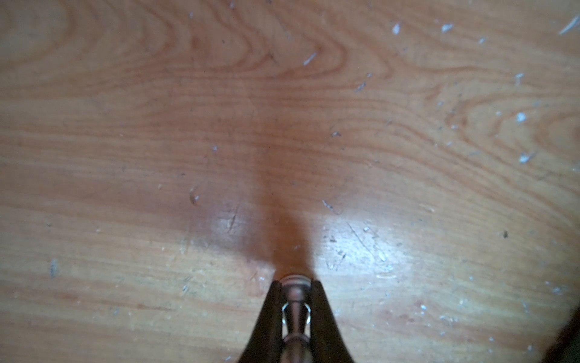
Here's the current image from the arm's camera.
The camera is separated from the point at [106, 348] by 0.12 metres.
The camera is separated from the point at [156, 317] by 0.11 metres.
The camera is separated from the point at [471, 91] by 0.08 metres.
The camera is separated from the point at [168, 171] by 0.09 metres.
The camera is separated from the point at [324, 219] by 0.10 metres.
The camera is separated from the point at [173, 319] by 0.11 metres.
